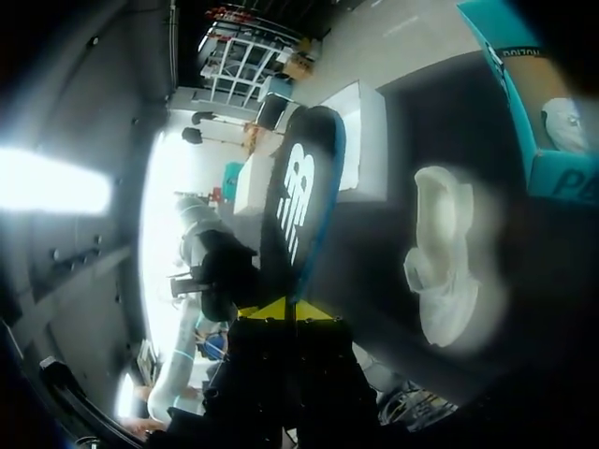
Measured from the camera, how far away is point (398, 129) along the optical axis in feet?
1.248

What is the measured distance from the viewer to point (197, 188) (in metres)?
4.036

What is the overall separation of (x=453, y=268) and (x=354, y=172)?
262mm

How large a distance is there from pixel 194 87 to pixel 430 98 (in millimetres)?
5503

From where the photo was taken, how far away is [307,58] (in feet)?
7.629

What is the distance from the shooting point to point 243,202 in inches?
42.91

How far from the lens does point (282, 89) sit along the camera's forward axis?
3.033 m

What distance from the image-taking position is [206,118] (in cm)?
385.5

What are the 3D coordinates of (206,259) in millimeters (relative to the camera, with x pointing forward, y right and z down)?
(205, -98, 38)

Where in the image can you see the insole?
(301, 200)

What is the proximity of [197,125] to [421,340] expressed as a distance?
5.140m

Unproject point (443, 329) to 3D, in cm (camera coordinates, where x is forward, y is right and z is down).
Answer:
(20.3, 22.5, 15.7)

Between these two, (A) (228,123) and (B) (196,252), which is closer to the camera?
(B) (196,252)

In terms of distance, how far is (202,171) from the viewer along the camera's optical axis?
4.054 metres

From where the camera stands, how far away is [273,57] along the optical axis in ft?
8.715

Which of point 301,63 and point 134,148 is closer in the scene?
point 301,63

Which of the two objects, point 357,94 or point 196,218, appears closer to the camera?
point 196,218

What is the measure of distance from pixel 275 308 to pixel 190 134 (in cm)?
477.7

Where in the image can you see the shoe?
(440, 257)
